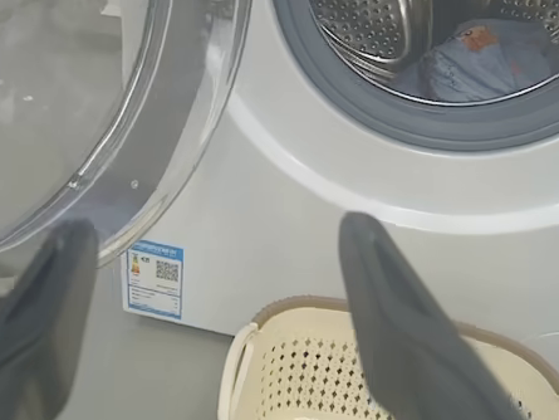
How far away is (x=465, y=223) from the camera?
58.1cm

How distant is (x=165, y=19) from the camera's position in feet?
1.19

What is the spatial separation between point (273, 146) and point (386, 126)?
0.10 meters

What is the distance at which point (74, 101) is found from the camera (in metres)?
0.34

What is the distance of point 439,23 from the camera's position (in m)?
0.78

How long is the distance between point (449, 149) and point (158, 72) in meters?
0.29

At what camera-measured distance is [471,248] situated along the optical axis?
22.99 inches

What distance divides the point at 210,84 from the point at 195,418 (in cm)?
40.7

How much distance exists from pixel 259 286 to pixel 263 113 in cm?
19.5

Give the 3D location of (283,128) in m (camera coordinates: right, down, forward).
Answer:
(0.004, -0.074, 0.560)

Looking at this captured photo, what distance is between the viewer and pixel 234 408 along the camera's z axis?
501 millimetres

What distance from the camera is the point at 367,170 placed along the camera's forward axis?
1.883ft

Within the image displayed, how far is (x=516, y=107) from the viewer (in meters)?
0.53

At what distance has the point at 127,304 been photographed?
71.7 cm

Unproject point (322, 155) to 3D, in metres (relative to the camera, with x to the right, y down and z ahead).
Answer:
(0.040, -0.050, 0.571)

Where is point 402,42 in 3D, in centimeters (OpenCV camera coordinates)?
(16.1, -21.6, 78.5)

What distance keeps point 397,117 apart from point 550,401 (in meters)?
0.28

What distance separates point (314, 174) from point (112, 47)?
0.908 ft
